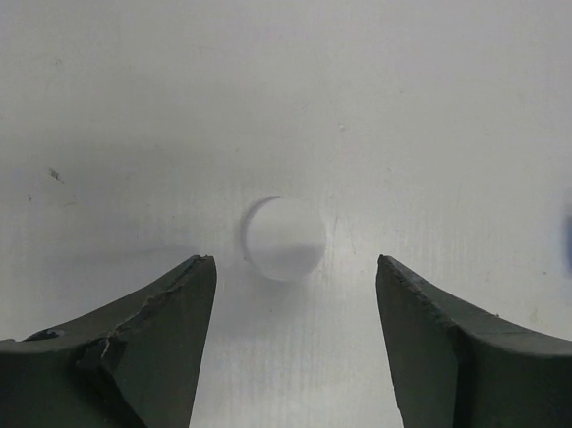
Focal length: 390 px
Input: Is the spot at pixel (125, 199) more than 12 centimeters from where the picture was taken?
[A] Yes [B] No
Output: A
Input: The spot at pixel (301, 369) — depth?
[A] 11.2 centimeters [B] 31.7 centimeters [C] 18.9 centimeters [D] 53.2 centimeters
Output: C
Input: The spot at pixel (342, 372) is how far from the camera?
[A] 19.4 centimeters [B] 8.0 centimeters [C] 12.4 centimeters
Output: A
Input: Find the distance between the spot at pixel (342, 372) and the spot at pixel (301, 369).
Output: 2.2 centimeters
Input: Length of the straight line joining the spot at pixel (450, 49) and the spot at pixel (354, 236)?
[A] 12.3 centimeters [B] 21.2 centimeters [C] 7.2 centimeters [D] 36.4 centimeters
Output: A
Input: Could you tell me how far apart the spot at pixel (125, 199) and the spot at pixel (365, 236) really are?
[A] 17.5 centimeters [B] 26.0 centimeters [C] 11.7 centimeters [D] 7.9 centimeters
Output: C
